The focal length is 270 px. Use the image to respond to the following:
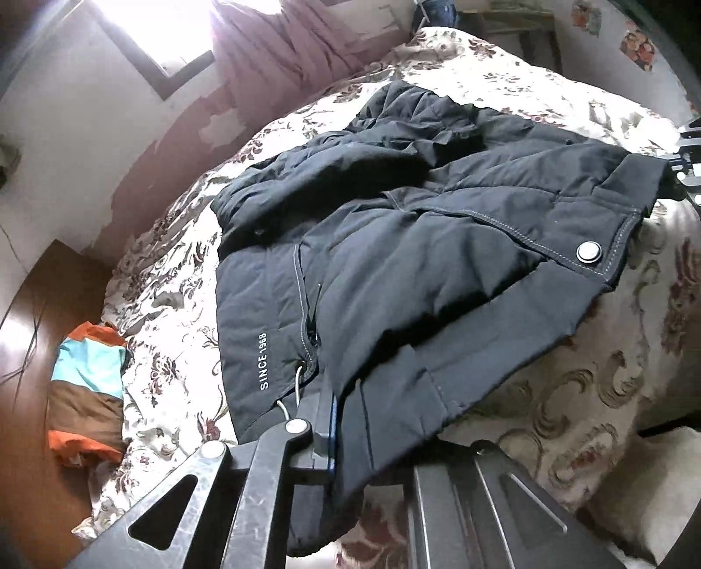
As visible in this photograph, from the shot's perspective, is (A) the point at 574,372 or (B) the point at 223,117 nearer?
(A) the point at 574,372

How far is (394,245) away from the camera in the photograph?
161mm

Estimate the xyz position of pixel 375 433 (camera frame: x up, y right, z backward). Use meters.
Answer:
(-0.043, 0.009, -0.082)

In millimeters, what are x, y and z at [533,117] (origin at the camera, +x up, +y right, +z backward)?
(334, 334, -307)

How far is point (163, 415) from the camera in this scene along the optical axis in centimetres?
39.6

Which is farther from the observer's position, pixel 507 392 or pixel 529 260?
pixel 507 392

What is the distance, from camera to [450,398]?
8.2 cm

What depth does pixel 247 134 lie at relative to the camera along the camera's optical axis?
3.311 feet

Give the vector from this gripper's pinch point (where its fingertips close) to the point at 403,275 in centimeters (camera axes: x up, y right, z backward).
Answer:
(4.9, 3.0, -0.9)

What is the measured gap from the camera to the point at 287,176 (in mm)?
355

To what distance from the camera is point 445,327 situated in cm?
12.1

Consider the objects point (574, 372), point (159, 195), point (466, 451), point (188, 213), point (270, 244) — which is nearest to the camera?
point (466, 451)

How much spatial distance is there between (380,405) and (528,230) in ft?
0.466

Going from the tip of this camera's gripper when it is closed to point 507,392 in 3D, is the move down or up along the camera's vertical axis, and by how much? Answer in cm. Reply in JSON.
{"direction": "down", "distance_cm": 4.2}

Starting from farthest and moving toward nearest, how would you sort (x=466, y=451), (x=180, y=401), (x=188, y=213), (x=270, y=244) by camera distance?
(x=188, y=213), (x=180, y=401), (x=270, y=244), (x=466, y=451)

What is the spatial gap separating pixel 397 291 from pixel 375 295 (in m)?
0.012

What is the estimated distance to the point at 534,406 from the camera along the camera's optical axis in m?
0.178

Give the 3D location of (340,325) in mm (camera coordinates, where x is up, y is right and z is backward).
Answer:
(-11, -4, -138)

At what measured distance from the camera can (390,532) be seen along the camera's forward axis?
0.152 meters

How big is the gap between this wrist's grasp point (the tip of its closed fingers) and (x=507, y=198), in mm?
166

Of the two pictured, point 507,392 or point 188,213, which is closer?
point 507,392

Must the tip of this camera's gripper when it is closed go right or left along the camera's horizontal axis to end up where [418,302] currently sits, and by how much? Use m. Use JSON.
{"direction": "right", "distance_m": 0.034}

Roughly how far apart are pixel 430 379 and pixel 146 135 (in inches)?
55.76

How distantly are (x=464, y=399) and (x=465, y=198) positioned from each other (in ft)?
0.556

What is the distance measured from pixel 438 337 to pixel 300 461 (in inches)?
3.11

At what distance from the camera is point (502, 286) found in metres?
0.123

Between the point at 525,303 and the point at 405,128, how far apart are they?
34.6 cm
